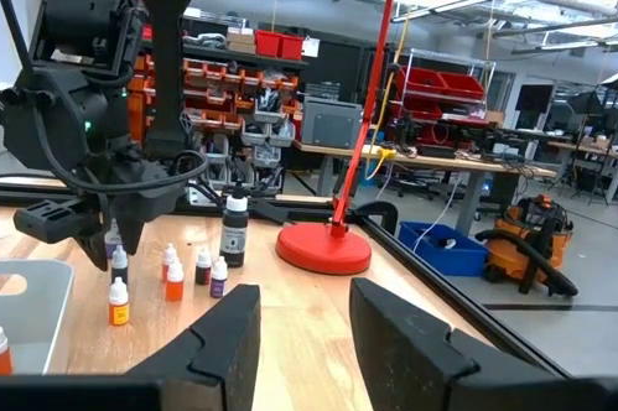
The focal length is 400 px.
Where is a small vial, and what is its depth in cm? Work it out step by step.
Location: (175, 279)
Endpoints: (173, 299), (176, 261)
Size in pixels = √((176 − 173)² + (299 − 261)²) = 38 px
Actual size ≈ 4.3 cm
Distance = focal length × actual size ÷ size in pixels = 400 × 4.3 ÷ 38 = 45.3 cm
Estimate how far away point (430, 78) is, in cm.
400.2
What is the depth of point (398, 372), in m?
0.076
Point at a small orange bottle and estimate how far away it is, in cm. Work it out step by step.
Location: (118, 296)
Endpoints: (118, 277), (118, 324)
Size in pixels = 324 − 277 = 47 px
Actual size ≈ 4.6 cm
Distance = focal length × actual size ÷ size in pixels = 400 × 4.6 ÷ 47 = 39.1 cm
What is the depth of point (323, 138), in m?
2.450
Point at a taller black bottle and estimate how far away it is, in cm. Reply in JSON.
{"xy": [235, 212], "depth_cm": 52.4}
